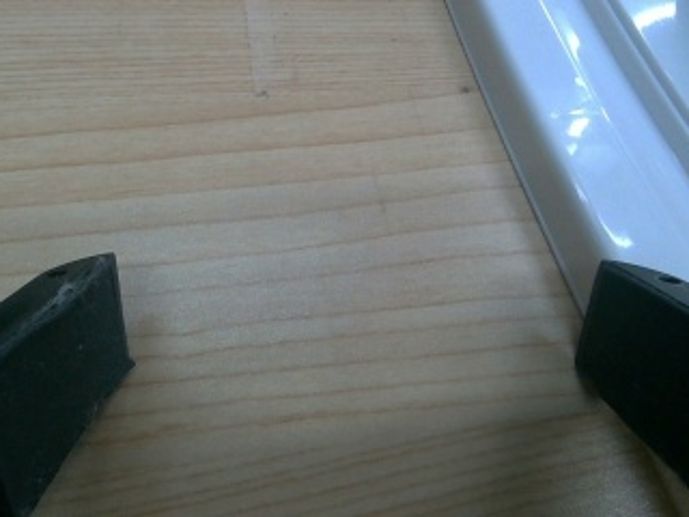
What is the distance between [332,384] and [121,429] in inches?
1.71

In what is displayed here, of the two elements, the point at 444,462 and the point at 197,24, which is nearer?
the point at 444,462

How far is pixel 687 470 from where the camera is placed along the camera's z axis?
73 mm

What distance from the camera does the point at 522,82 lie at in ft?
0.425

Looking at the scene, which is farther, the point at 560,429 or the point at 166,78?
the point at 166,78

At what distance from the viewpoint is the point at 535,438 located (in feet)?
0.315

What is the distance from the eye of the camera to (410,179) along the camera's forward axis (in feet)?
0.394

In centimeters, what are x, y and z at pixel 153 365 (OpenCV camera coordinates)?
(-4.0, 2.3, 9.6)

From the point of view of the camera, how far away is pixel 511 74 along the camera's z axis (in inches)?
5.17

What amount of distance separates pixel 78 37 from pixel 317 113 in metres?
0.076

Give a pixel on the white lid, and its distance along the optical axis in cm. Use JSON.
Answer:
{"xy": [629, 141], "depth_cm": 12.7}

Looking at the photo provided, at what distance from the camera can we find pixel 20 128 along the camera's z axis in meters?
0.117

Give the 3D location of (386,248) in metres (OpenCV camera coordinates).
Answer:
(0.010, -0.002, 0.111)

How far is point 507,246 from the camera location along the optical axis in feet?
0.374

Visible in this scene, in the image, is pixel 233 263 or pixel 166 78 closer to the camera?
pixel 233 263

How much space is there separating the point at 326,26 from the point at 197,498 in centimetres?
13.0

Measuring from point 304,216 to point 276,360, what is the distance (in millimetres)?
35

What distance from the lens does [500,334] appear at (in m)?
0.105
